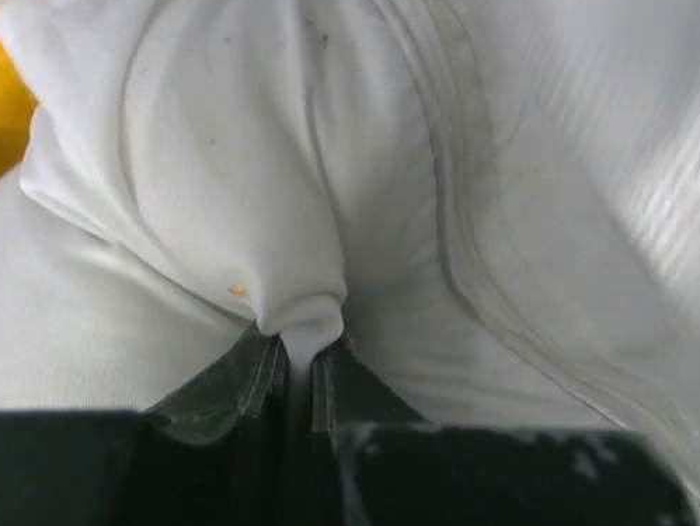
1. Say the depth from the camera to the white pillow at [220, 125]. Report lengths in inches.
4.8 inches.
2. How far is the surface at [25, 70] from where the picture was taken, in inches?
Roughly 5.0 inches from the viewpoint.
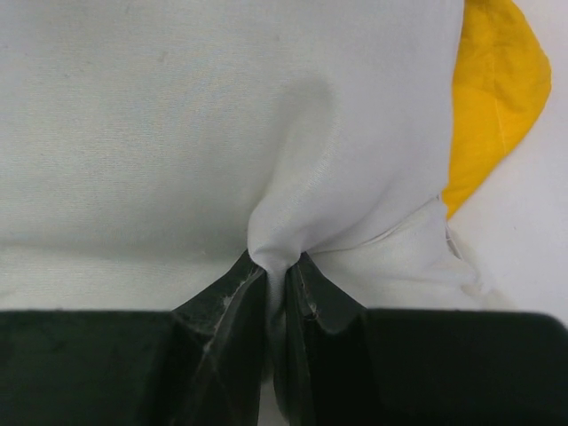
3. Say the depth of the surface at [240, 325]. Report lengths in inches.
2.7 inches.
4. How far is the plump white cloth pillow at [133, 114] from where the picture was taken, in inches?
Roughly 3.8 inches from the viewpoint.
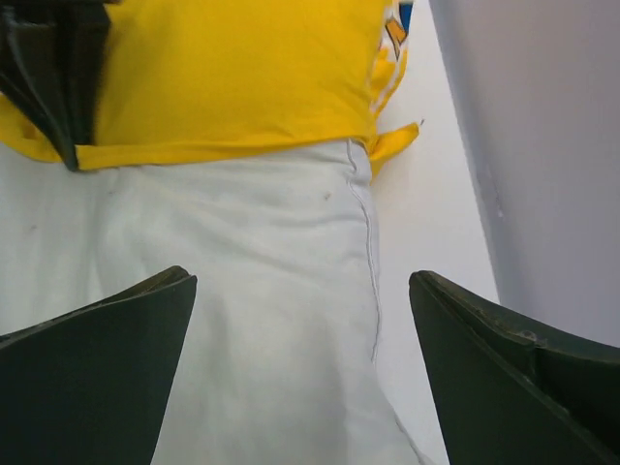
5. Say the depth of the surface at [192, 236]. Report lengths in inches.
10.3 inches.
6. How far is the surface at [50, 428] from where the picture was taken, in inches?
Roughly 2.7 inches from the viewpoint.
